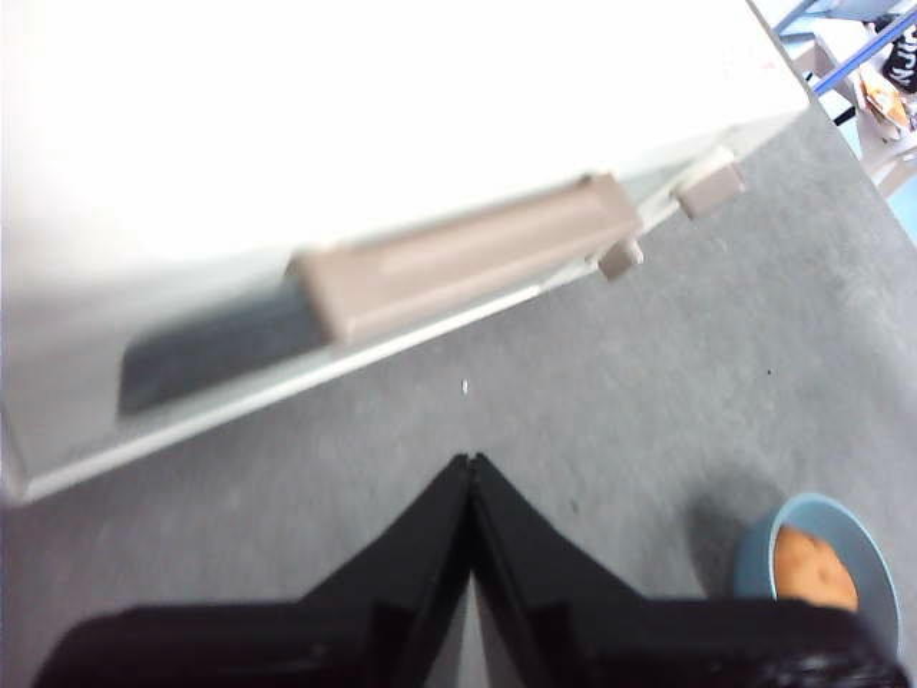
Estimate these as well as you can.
<question>How far forward of the tool tip is the cream oven near (360,144), along the tool axis?
a: 8.7 centimetres
b: 16.5 centimetres
c: 4.6 centimetres
d: 31.3 centimetres</question>
<answer>a</answer>
<question>distance from camera to the blue bowl near (752,545)?
a: 24.7 centimetres
b: 41.7 centimetres</question>
<answer>b</answer>
<question>How should I move, left or right, to get my gripper in line with the cream oven near (360,144)?
a: left
b: right</question>
<answer>a</answer>
<question>Please state the horizontal and vertical adjustment that aligns the gripper's axis with the orange-brown potato near (815,569).
a: 21.5 centimetres right and 20.3 centimetres down
b: 21.5 centimetres left and 20.3 centimetres up
c: 21.5 centimetres right and 20.3 centimetres up
d: 21.5 centimetres left and 20.3 centimetres down</question>
<answer>a</answer>
<question>How far in front of the tool tip does the orange-brown potato near (815,569) sit along the approach axis, ignoring sideways offset?
a: 37.2 centimetres
b: 22.8 centimetres</question>
<answer>b</answer>
<question>Shift the hand to face the blue bowl near (752,545): how much over and up or down?
a: 18.0 centimetres left and 19.5 centimetres up
b: 18.0 centimetres right and 19.5 centimetres up
c: 18.0 centimetres right and 19.5 centimetres down
d: 18.0 centimetres left and 19.5 centimetres down</question>
<answer>c</answer>
